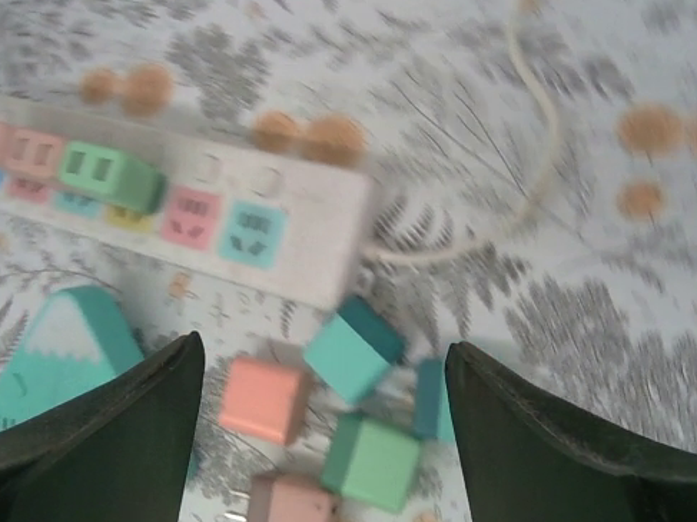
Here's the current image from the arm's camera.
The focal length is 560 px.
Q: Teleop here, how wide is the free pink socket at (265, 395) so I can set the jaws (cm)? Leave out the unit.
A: 4.6
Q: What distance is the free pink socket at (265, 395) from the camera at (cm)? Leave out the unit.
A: 30.7
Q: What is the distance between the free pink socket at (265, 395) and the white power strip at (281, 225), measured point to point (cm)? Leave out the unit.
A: 9.4
